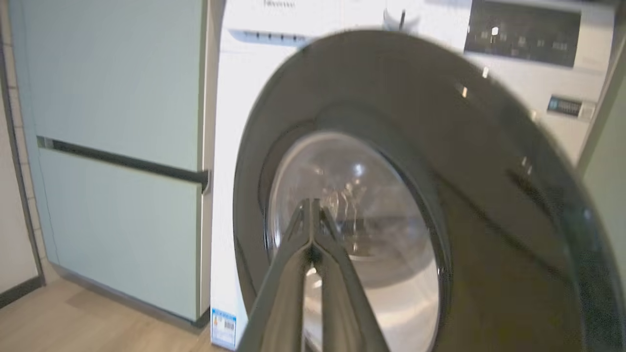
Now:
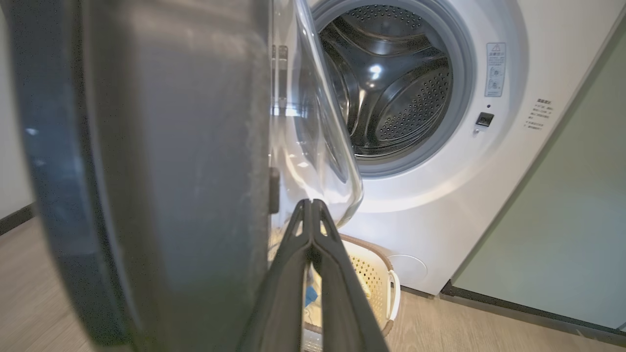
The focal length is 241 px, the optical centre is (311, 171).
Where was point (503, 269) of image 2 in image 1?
out of view
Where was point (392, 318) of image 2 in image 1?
out of view
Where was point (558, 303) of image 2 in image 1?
out of view
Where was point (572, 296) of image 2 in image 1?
out of view
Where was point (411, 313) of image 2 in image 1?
out of view
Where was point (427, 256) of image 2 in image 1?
out of view
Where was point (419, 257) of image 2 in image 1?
out of view
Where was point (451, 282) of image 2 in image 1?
out of view
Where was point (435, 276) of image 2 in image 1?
out of view
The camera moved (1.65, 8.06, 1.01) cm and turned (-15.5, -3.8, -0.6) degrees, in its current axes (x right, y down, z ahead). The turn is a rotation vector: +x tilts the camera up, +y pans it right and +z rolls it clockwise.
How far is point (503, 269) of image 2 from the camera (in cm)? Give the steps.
Match in image 1: out of view, so can't triangulate
Depth by eye ≈ 51.0 cm
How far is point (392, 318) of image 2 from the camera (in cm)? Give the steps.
Match in image 1: out of view, so can't triangulate
Depth by eye ≈ 41.6 cm
